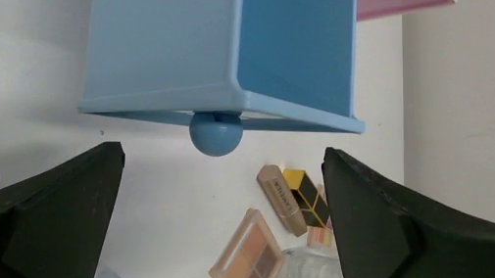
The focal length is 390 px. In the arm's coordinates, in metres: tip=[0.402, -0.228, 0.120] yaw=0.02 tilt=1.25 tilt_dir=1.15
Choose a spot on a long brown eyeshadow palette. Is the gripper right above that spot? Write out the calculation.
Long brown eyeshadow palette: at (245, 272)
Going straight down, the gripper lands at: (75, 158)
Error right in the image ≈ 0.154 m
Error up in the image ≈ -0.090 m
Image right, in the arm's axes = (cos(yaw), sin(yaw)) = (cos(0.02), sin(0.02)) = (1.000, 0.020)
Image up, in the arm's axes = (-sin(yaw), cos(yaw)) = (-0.020, 1.000)
Move = error right × image right + error up × image up = 0.154 × (1.000, 0.020) + (-0.090) × (-0.020, 1.000) = (0.156, -0.087) m
Goal = tip + move = (0.402, -0.228) + (0.156, -0.087) = (0.558, -0.315) m
Length of the move = √(0.156² + (-0.087)²) = 0.179 m
Lined up (within 0.02 m)? 0.179 ≥ 0.02, so no
